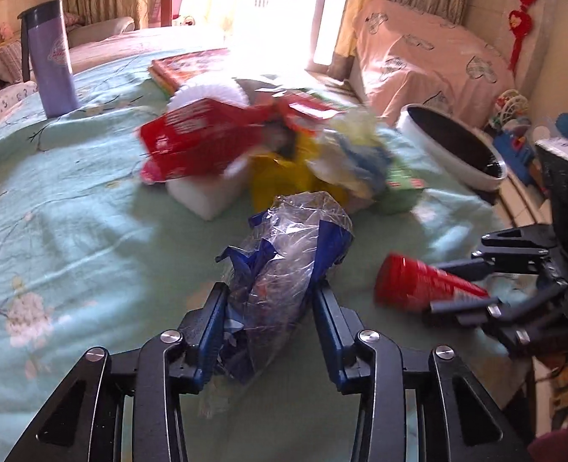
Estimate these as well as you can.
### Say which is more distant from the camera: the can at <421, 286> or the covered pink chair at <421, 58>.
The more distant is the covered pink chair.

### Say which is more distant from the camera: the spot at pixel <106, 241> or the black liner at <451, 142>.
The more distant is the black liner at <451, 142>.

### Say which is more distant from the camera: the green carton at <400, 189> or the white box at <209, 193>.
The more distant is the green carton.

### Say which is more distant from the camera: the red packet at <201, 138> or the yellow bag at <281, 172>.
The more distant is the yellow bag.

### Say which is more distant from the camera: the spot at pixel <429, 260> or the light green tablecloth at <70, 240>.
The more distant is the spot at pixel <429, 260>.

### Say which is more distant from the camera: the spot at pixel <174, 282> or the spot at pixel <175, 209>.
The more distant is the spot at pixel <175, 209>.

